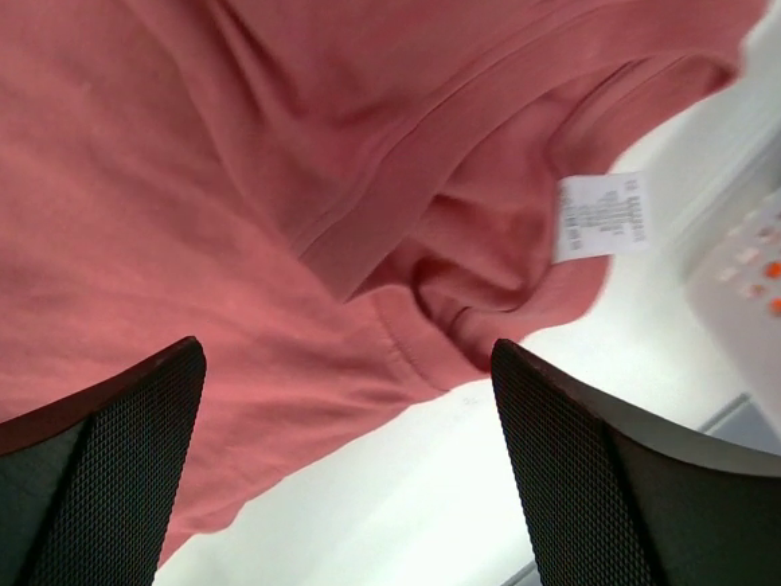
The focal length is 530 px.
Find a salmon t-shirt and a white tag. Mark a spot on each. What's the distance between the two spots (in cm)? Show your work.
Salmon t-shirt: pixel (296, 164), depth ≈ 16.2 cm
White tag: pixel (604, 207), depth ≈ 16.2 cm
Difference in the image plane ≈ 9.6 cm
Depth difference = 16.2 - 16.2 = 0.0 cm
Straight-line distance = sqrt(difference in the image plane^2 + depth difference^2) = sqrt(9.6^2 + 0.0^2) = 9.6 cm
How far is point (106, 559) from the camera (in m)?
0.09
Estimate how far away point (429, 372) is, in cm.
21.2
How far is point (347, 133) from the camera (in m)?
0.16
